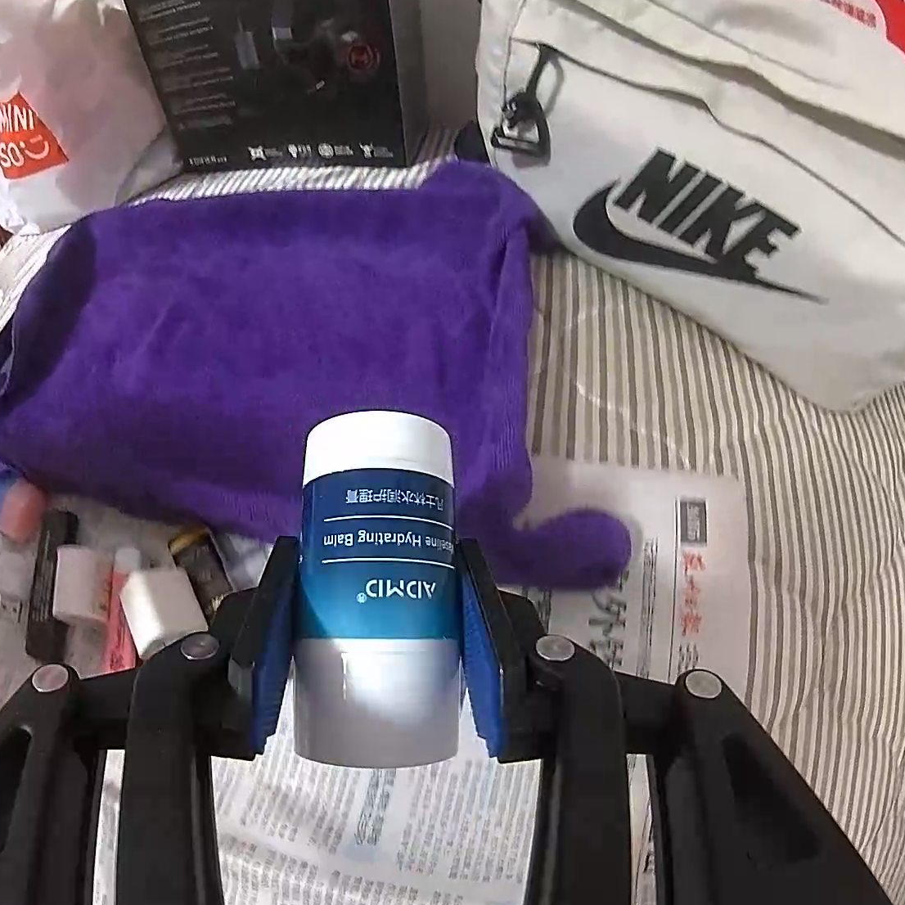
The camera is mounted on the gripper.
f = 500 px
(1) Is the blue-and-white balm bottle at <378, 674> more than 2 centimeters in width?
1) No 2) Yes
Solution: 2)
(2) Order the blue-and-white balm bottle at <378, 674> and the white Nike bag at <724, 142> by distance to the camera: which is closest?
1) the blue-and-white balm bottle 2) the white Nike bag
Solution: 1)
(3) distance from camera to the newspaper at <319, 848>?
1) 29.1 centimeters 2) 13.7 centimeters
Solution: 2)
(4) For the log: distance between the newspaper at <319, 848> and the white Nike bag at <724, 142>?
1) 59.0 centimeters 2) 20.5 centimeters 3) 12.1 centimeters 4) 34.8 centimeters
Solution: 4)
